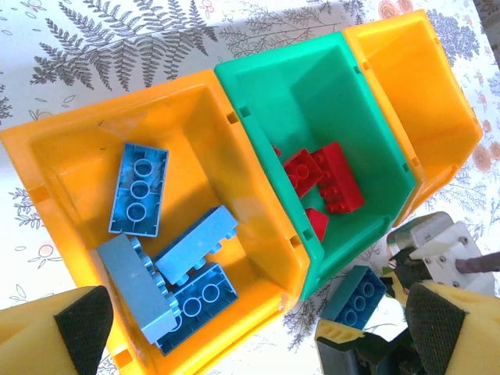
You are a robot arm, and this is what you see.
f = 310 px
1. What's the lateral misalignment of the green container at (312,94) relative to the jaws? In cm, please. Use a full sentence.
I need to move sideways to line up with the green container at (312,94), and the move is 5.4 centimeters to the right.
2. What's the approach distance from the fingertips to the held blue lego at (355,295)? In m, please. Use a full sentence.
In the pointing direction, the distance still to close between the jaws and the held blue lego at (355,295) is 0.138 meters.
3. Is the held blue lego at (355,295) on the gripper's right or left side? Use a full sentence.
Relative to my fingers, the held blue lego at (355,295) is on my right.
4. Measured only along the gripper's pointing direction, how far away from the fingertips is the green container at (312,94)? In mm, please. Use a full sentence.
The forward offset of the green container at (312,94) from the gripper's fingertips along the gripper's axis is 224 millimeters.
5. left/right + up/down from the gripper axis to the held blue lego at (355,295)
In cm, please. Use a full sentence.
The gripper should go 9.2 centimeters to the right and 13.8 centimeters down.
